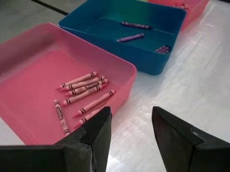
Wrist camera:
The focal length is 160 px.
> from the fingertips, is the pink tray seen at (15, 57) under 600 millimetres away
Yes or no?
Yes
